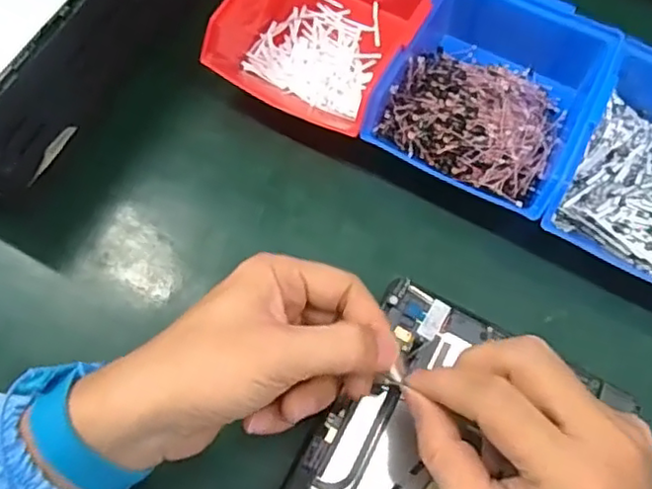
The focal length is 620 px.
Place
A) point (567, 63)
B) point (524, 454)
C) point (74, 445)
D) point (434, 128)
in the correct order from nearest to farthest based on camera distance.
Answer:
point (524, 454) → point (74, 445) → point (434, 128) → point (567, 63)

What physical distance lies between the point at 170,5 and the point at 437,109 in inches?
7.98

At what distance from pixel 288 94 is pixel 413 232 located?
0.129 m

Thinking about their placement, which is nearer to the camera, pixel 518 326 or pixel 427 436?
pixel 427 436

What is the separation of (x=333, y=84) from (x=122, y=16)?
14.5cm

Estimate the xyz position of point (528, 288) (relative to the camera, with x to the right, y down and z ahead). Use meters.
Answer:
(0.128, 0.027, 0.394)

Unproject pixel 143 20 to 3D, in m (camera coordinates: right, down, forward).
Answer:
(-0.122, -0.152, 0.412)

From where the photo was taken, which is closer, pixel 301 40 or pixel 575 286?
pixel 575 286

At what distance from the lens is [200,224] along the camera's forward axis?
16.36 inches

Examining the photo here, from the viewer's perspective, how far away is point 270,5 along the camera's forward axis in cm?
45.5

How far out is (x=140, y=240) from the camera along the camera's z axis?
1.338 feet

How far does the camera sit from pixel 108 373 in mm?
281

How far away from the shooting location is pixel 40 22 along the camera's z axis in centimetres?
34.1

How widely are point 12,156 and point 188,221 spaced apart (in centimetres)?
11.0

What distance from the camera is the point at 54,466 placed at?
0.276m

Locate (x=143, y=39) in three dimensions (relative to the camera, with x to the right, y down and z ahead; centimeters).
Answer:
(-12.6, -14.3, 42.5)

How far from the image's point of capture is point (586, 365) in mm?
382

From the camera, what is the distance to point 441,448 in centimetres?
27.2

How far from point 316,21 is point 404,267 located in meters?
0.194

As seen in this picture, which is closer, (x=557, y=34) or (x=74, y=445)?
(x=74, y=445)

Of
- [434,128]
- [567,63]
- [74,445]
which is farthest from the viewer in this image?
[567,63]

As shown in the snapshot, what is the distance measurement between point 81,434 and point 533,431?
7.08 inches

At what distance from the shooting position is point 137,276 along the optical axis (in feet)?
1.313
